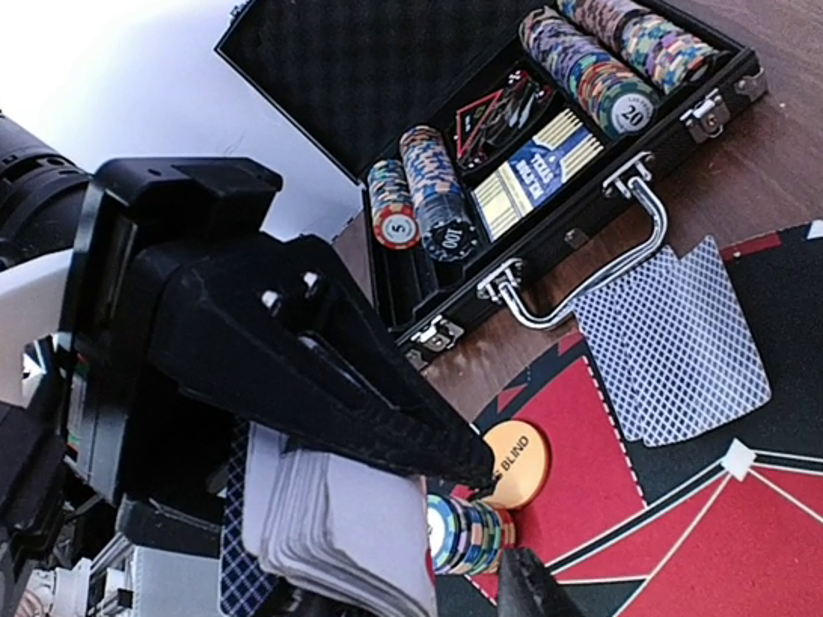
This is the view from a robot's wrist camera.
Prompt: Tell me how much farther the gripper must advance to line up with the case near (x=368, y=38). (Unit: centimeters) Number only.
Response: 42.0

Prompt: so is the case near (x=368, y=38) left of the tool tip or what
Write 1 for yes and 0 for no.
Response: 1

